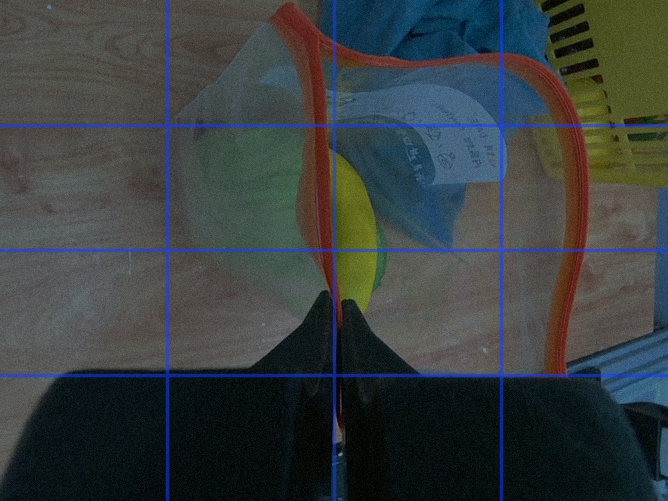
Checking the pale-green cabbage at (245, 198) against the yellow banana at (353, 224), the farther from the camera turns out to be the yellow banana.
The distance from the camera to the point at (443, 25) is 0.30 m.
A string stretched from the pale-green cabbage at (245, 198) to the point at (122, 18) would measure 0.20 m.
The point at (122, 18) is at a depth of 0.30 m.
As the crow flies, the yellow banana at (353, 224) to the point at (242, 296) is 0.15 m.
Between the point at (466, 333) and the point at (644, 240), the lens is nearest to the point at (466, 333).
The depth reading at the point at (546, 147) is 0.49 m.
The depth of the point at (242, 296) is 0.36 m.
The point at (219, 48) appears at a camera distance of 0.33 m.
